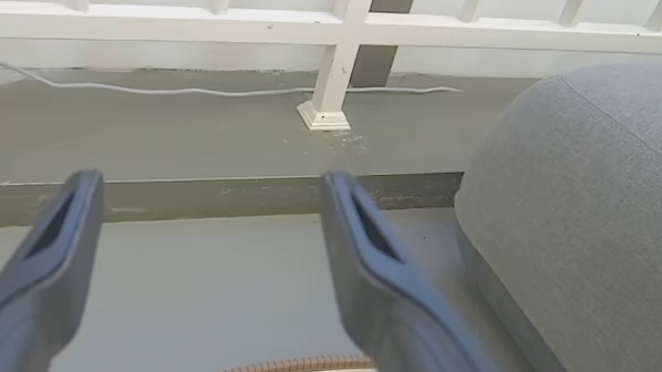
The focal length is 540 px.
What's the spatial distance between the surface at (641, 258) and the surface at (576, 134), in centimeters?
13.3 centimeters.

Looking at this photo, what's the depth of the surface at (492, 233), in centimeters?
68.3 centimeters.

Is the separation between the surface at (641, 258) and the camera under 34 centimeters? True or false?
False.

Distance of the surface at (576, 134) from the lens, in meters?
0.596 meters.

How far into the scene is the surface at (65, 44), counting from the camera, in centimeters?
87.2 centimeters.

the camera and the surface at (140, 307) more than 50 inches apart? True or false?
False.

